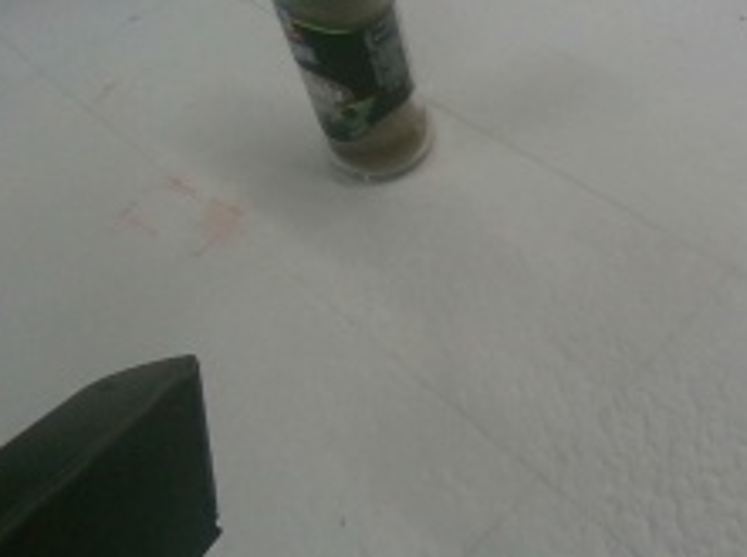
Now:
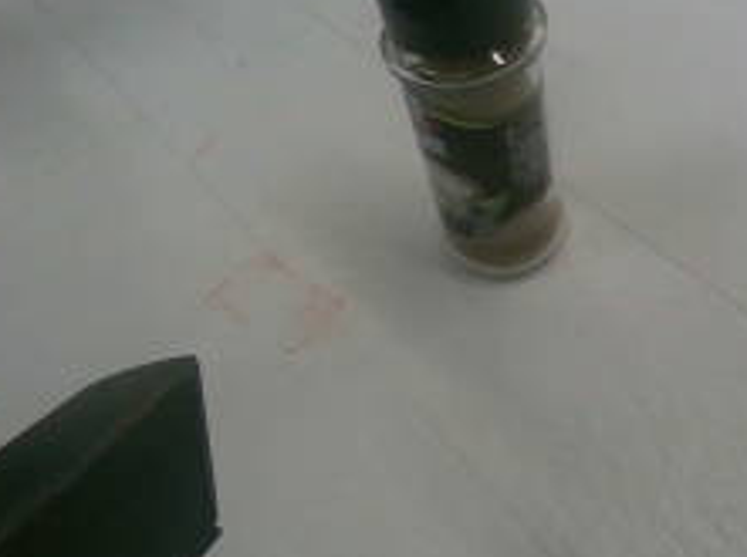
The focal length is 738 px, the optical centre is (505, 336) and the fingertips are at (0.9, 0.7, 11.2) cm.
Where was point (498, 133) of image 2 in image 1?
[358, 38]
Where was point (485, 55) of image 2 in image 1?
out of view
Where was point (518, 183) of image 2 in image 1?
[383, 86]
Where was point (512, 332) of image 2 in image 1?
[390, 221]
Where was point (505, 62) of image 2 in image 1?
out of view
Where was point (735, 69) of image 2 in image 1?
out of view
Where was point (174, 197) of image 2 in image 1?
[77, 137]
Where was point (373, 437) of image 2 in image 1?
[274, 313]
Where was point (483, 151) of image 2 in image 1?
[347, 55]
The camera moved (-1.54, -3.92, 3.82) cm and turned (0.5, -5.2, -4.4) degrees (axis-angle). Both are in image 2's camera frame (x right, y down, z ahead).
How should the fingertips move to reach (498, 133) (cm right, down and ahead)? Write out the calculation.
Match in image 1: (358, 38)
Lens distortion: small
With the camera's turn undone = (358, 38) rotated by (-0.5, 5.2, 4.4) degrees = (449, 41)
Disparity in y = 41 − 133 = -92 px
Pixels from centre = 41 − 336 = -295 px
Depth = (focal length × move down − pixels from centre × move ahead) ÷ disparity = (738 × (-3.92) − (-295) × 3.82) ÷ (-92) = (-2892.96 − (-1126.9)) ÷ (-92) = -1766.06 ÷ (-92) = 19.2 cm
Right of the camera = (x − centre x) × depth ÷ focal length = (498 − 505) × 19.2 ÷ 738 = -0.2 cm
Down from the camera = (y − centre y) × depth ÷ focal length = (133 − 336) × 19.2 ÷ 738 = -5.3 cm
From the fingertips = (right, down, depth) − fingertips = (-0.2, -5.3, 19.2) − (0.9, 0.7, 11.2) = (-1.1, -6.0, 8.0) cm
Would the fingertips close on that exact spot? no
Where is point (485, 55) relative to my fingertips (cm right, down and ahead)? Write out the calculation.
Match in image 1: out of view, so can't triangulate
Estimated depth ≈ 17.2 cm
Right of the camera = (x − centre x) × depth ÷ focal length = (485 − 505) × 17.2 ÷ 738 = -0.5 cm
Down from the camera = (y − centre y) × depth ÷ focal length = (55 − 336) × 17.2 ÷ 738 = -6.5 cm
From the fingertips = (right, down, depth) − fingertips = (-0.5, -6.5, 17.2) − (0.9, 0.7, 11.2) = (-1.4, -7.2, 6.0) cm
Would the fingertips close on that exact spot? no
